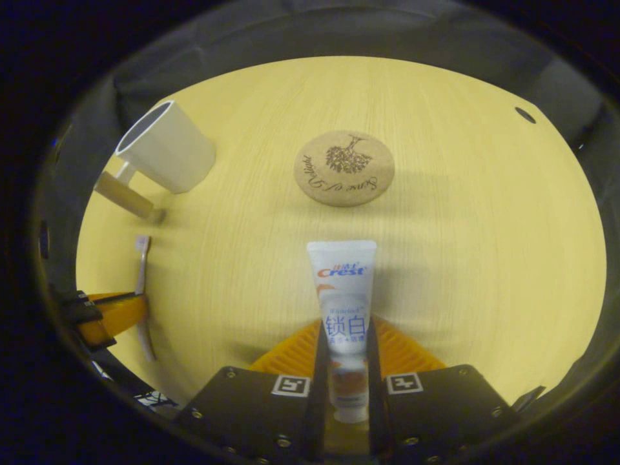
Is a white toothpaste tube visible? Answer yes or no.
yes
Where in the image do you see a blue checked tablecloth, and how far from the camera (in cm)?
not visible
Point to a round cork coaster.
<344, 166>
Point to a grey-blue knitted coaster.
not in the image
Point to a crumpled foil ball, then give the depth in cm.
not in frame
